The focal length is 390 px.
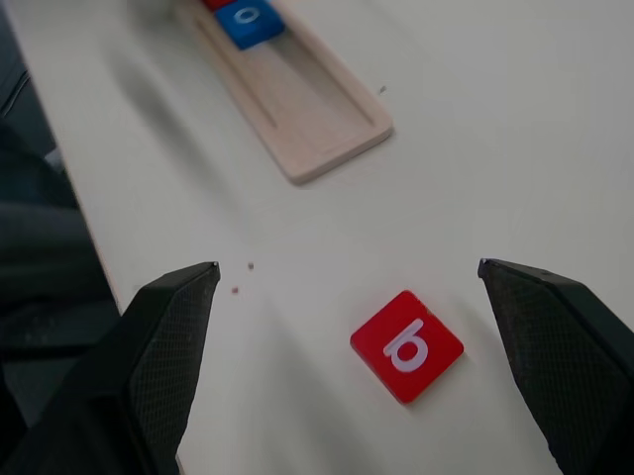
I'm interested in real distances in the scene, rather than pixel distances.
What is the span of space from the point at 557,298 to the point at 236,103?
189 mm

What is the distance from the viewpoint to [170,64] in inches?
9.14

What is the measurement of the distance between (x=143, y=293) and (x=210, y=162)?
13.6 cm

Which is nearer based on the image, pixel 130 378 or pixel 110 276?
pixel 130 378

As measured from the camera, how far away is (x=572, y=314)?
0.228 feet

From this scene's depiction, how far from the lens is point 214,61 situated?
0.741 feet

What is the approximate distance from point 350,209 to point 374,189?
1.6cm

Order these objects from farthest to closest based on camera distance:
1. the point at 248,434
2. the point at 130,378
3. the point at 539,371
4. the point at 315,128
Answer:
the point at 315,128 → the point at 248,434 → the point at 539,371 → the point at 130,378

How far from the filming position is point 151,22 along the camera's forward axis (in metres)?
0.248

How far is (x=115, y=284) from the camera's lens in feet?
0.577

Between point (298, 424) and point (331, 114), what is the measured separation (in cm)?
14.7

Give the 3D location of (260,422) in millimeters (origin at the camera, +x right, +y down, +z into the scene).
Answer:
(-20, 70, 147)

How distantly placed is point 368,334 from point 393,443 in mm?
40

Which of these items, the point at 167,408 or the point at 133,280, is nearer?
the point at 167,408

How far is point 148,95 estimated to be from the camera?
224mm

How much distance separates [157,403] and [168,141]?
0.174 meters

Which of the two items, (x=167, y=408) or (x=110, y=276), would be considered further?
(x=110, y=276)

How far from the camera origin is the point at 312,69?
8.54 inches

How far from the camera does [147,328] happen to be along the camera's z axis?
65mm

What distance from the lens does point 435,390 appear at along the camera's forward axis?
0.477 feet

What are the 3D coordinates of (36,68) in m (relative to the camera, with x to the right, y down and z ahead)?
(-0.172, -0.105, 0.239)

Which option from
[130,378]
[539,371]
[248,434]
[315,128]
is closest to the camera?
[130,378]

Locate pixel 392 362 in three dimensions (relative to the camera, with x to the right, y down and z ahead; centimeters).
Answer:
(2.9, 4.5, 13.9)
